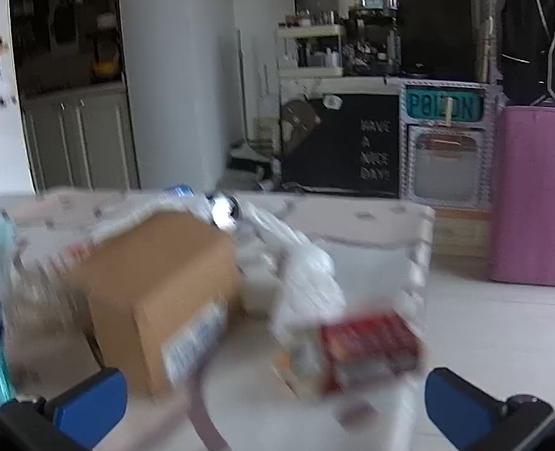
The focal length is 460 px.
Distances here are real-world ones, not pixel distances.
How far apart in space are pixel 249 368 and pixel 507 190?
1.687 m

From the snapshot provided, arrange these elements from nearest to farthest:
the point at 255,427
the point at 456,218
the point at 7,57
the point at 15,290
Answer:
the point at 255,427 → the point at 15,290 → the point at 7,57 → the point at 456,218

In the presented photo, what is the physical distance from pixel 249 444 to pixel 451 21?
2362mm

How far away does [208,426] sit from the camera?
0.270 meters

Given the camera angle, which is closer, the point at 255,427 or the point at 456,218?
the point at 255,427

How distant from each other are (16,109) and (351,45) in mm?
1518

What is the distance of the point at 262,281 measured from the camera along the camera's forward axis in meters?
0.454

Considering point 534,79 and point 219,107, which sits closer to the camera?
point 534,79

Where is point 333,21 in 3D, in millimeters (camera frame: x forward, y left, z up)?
(2033, -261, 974)

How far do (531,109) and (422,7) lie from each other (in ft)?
2.860

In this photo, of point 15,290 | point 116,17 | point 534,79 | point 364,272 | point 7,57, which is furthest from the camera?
point 116,17

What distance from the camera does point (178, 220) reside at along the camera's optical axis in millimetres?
367

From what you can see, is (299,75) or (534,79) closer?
(534,79)

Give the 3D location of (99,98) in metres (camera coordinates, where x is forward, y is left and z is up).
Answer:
(2.434, 1.010, 0.736)

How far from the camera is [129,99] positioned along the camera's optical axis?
93.34 inches

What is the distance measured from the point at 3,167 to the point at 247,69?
64.20 inches

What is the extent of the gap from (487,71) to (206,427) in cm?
191.8

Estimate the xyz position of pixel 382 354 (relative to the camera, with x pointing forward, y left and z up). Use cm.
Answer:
(28.6, -6.8, -8.3)

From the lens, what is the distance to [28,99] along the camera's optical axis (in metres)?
2.640

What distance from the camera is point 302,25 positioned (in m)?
2.070

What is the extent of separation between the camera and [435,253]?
212.3 centimetres

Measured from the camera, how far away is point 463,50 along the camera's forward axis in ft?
6.921

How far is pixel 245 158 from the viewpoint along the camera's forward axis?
8.314 feet
